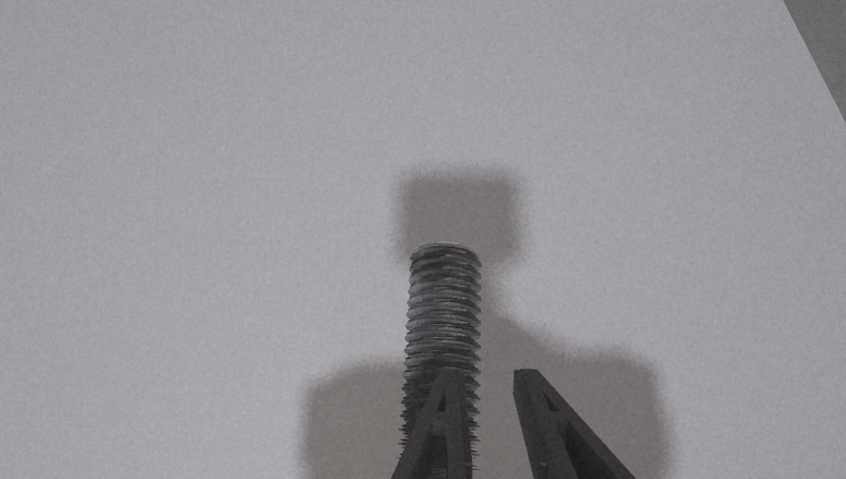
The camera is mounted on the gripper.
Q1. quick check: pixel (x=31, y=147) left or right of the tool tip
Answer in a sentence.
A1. Compared with the jaws, pixel (x=31, y=147) is off to the left.

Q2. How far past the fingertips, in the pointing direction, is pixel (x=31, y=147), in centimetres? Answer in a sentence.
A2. Along the tool axis, pixel (x=31, y=147) sits beyond the tool tip by 7.3 cm.

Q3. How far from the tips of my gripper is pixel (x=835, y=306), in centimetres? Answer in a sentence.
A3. Right now, pixel (x=835, y=306) is 15.7 cm from the gripper tips.

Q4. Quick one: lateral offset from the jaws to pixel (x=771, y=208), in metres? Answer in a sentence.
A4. Compared with the fingertips, pixel (x=771, y=208) sits off to the side by 0.117 m to the right.

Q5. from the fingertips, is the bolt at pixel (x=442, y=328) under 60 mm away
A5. yes

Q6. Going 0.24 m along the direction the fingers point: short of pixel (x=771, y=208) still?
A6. no

